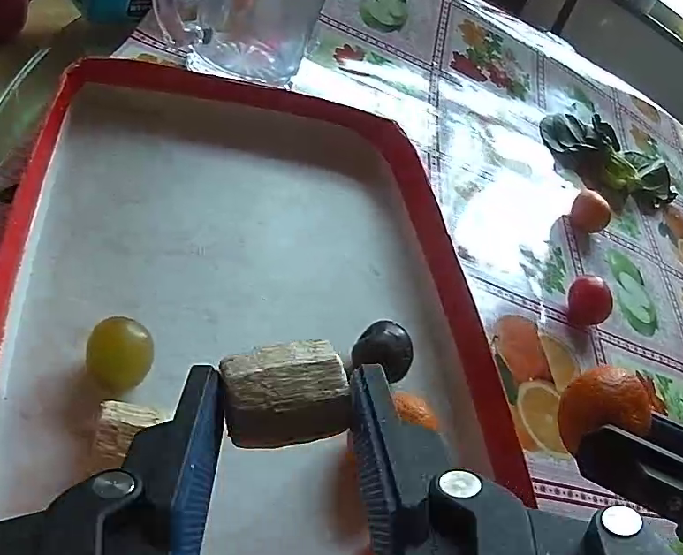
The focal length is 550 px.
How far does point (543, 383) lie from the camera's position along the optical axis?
0.288m

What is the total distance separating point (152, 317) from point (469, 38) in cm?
45.1

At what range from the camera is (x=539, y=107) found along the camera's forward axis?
515 mm

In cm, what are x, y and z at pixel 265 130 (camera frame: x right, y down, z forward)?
(-4.5, -8.8, 31.5)

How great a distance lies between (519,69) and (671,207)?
0.228 m

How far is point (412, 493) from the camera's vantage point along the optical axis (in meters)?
0.082

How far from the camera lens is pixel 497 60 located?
0.519 meters

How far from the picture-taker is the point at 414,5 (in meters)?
0.501

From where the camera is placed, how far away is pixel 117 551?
0.224 feet

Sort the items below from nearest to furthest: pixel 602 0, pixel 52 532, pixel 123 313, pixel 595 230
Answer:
pixel 52 532
pixel 123 313
pixel 595 230
pixel 602 0

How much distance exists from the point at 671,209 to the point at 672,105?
58.18 inches

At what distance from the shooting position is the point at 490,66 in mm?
511

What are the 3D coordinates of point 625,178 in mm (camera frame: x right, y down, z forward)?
(279, -90, 475)

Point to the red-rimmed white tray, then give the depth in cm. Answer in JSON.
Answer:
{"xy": [213, 225], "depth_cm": 26.2}

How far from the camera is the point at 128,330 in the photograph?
184 mm

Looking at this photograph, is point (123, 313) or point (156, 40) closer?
point (123, 313)

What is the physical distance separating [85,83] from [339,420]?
25.0cm

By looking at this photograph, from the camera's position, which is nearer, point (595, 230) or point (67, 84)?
point (67, 84)
